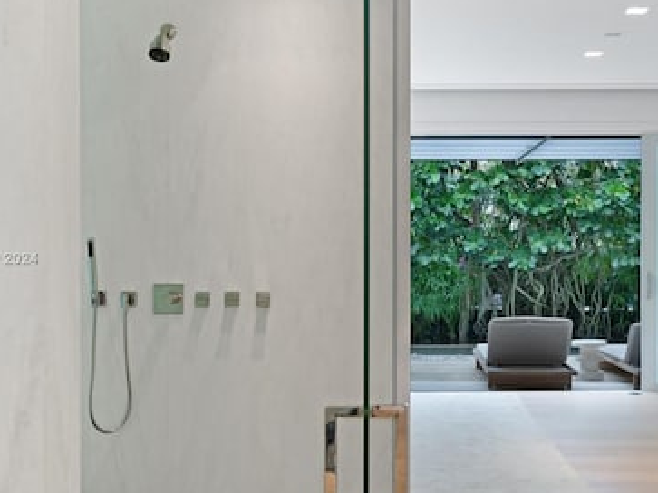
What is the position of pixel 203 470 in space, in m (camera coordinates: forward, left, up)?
(1.70, 0.24, -0.43)

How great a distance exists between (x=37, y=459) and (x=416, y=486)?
2906mm

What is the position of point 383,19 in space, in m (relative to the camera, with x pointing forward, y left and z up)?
(1.44, -0.09, 0.37)

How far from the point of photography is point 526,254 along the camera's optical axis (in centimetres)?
1149

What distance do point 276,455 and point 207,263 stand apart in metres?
0.38

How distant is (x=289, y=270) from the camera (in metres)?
1.70

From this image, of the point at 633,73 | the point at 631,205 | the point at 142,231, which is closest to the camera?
the point at 142,231

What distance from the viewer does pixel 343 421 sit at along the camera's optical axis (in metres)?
1.28

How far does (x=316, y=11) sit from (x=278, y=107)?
19 centimetres

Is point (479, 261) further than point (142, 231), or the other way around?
point (479, 261)

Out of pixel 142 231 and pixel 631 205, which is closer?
pixel 142 231

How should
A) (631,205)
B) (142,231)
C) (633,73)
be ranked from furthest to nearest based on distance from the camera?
(631,205) → (633,73) → (142,231)

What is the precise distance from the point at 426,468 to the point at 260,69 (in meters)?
3.47

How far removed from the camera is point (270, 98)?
1.66 meters

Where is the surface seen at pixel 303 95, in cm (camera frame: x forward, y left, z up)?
(164, 5, 28)

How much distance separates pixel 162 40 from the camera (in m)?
1.63

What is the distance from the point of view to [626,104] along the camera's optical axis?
6.97 metres

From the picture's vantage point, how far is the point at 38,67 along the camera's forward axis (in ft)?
5.64

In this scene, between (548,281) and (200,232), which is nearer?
(200,232)

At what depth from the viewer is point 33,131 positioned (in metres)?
1.72

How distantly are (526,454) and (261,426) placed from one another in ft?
12.0

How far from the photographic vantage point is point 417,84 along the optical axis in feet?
22.5

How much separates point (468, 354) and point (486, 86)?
196 inches
